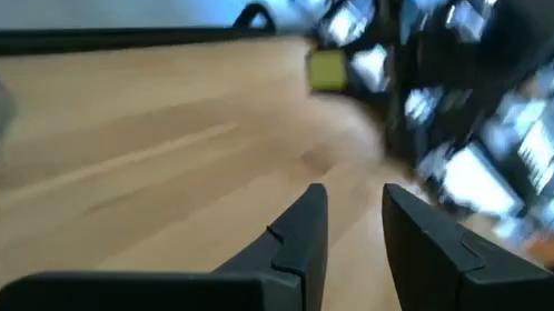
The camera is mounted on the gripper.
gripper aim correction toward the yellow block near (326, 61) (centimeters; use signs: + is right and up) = (0, 1)
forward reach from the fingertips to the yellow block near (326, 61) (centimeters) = 25
